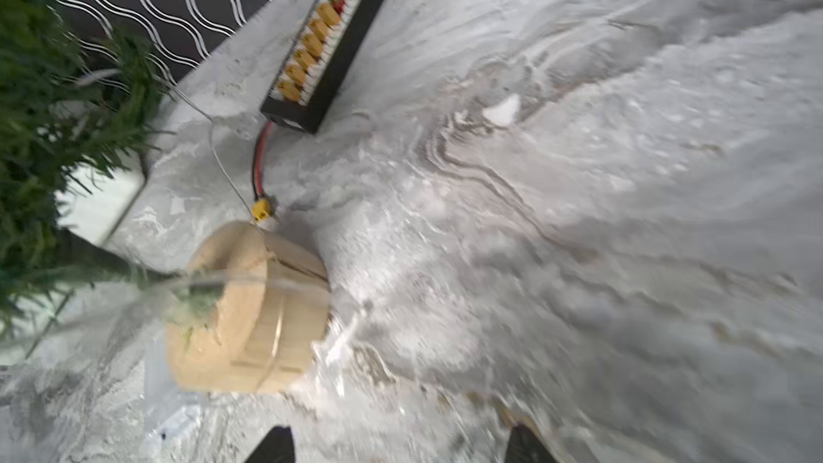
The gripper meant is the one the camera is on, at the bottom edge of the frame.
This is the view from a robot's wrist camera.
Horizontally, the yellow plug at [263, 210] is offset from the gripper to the left.
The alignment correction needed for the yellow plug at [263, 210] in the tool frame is 11.5 centimetres to the left and 2.1 centimetres down.
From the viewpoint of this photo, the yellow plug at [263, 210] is 29.1 centimetres away.
